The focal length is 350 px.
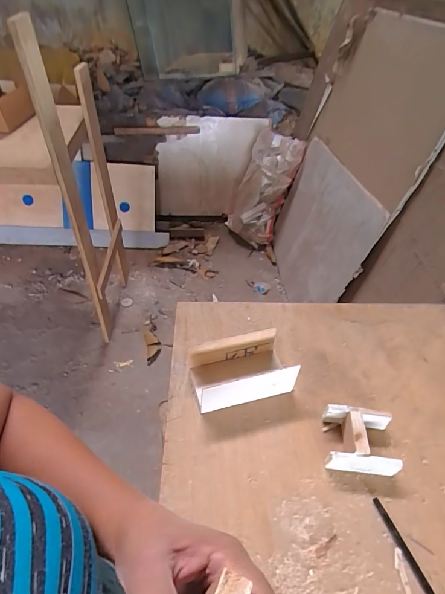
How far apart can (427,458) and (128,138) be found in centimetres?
190.0

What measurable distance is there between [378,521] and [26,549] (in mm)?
391

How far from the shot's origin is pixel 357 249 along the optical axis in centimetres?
131.9

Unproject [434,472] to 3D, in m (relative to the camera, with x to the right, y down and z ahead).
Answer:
(0.280, 0.232, 0.467)

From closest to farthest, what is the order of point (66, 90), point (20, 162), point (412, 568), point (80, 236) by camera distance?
1. point (412, 568)
2. point (20, 162)
3. point (80, 236)
4. point (66, 90)

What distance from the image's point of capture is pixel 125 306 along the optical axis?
1696mm

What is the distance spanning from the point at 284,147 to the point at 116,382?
1371 mm

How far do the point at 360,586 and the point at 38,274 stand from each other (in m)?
1.83

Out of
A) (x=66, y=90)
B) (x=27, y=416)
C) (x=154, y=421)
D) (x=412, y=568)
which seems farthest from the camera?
(x=66, y=90)

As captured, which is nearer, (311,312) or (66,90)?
(311,312)

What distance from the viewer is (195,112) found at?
75.18 inches

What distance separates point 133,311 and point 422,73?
147.3 cm

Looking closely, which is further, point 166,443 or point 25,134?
point 25,134

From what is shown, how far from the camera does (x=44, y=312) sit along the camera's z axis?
65.70 inches

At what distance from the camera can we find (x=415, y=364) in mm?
589

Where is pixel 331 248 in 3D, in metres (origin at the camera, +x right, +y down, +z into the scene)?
(0.459, -0.203, 1.483)

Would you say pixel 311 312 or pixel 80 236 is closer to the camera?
pixel 311 312

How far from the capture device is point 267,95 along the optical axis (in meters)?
2.12

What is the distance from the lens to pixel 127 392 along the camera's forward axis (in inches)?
54.48

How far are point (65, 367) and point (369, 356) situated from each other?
48.08 inches

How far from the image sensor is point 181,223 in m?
2.14

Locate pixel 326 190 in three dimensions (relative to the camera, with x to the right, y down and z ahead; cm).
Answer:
(45.1, -46.1, 153.1)

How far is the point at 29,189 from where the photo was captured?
6.078 ft
